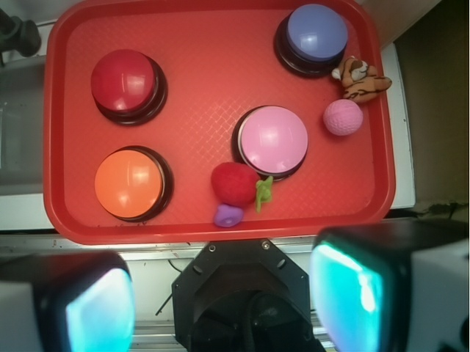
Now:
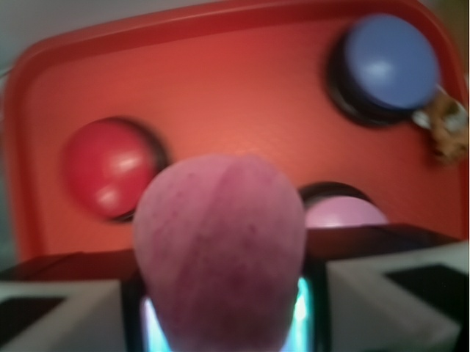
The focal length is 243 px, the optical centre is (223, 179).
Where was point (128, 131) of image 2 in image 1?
[142, 59]
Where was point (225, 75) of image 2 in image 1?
[210, 36]
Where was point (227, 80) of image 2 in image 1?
[211, 39]
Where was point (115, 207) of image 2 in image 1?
[127, 104]
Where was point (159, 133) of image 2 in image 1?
[162, 68]
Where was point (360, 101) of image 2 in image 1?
[294, 55]
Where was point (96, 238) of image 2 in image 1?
[106, 136]
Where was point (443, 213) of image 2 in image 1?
[354, 141]
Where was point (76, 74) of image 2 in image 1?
[108, 25]
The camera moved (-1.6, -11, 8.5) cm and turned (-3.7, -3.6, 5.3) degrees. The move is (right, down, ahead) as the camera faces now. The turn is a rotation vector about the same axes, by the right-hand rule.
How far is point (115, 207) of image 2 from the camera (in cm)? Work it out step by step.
Same point in image 1: (127, 104)
Lens distortion: small
Corrected for the turn = (127, 104) rotated by (3.7, 3.6, -5.3) degrees = (135, 97)
Disparity in y = 97 - 207 = -110 px
Pixels from centre = 97 - 179 = -82 px
Depth = (focal length × move down - pixels from centre × move ahead) / disparity = (243 × (-11) - (-82) × 8.5) / (-110) = (-2673 - (-697)) / (-110) = -1976 / (-110) = 18.0 cm
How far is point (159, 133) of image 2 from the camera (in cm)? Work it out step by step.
Same point in image 1: (162, 68)
Lens distortion: small
Corrected for the turn = (162, 68) rotated by (3.7, 3.6, -5.3) degrees = (166, 56)
Disparity in y = 56 - 133 = -77 px
Pixels from centre = 56 - 179 = -123 px
Depth = (focal length × move down - pixels from centre × move ahead) / disparity = (243 × (-11) - (-123) × 8.5) / (-77) = (-2673 - (-1045.5)) / (-77) = -1627.5 / (-77) = 21.1 cm
